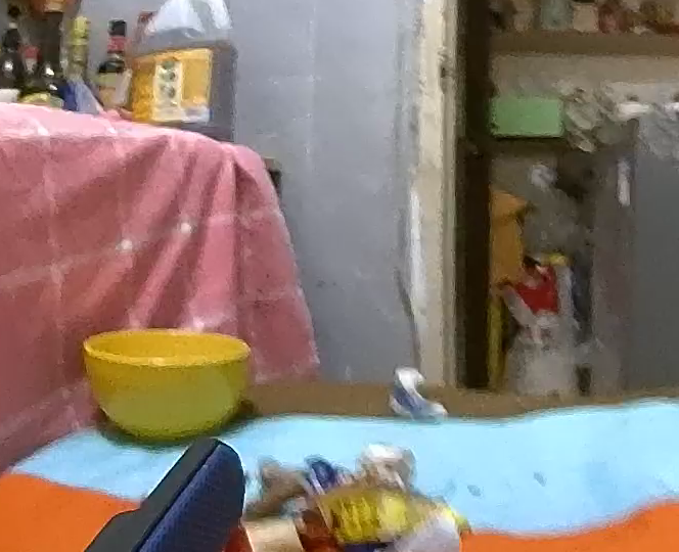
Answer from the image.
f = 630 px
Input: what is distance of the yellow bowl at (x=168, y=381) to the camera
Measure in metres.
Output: ~0.43 meters.
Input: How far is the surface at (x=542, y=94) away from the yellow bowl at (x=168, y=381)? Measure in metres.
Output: ~1.92 meters.
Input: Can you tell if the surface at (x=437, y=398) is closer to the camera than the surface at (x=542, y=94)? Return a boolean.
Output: True
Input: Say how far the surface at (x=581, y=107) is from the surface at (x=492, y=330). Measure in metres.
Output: ~0.81 meters.
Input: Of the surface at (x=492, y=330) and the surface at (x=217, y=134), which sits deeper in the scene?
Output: The surface at (x=492, y=330).
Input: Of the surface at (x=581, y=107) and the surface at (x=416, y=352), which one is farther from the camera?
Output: The surface at (x=581, y=107).
